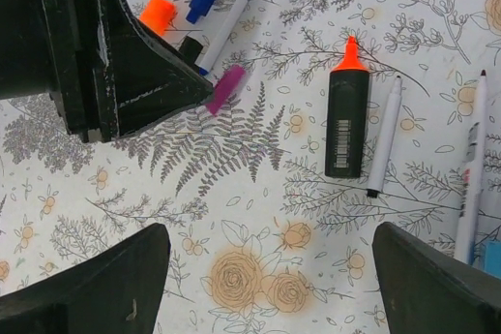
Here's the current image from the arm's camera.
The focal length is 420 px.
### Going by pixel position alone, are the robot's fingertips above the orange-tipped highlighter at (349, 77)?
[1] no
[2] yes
1

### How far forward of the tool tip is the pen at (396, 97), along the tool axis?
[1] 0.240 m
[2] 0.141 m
2

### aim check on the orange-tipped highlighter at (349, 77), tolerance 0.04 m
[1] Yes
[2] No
2

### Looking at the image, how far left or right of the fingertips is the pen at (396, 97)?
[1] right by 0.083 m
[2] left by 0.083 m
1

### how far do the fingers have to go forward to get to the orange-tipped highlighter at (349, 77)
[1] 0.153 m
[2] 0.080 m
1

